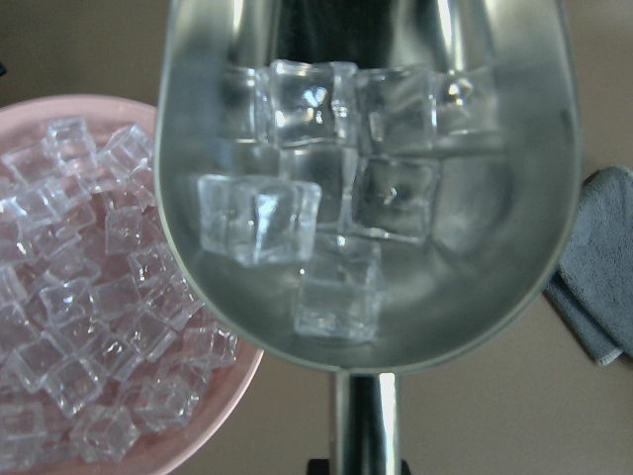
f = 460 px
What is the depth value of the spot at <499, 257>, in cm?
11.1
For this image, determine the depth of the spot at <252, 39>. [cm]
12.3
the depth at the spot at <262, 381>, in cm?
31.0
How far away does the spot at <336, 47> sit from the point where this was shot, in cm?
12.9
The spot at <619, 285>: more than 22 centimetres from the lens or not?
Yep.
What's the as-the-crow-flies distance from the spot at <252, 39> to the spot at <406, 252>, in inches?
2.8
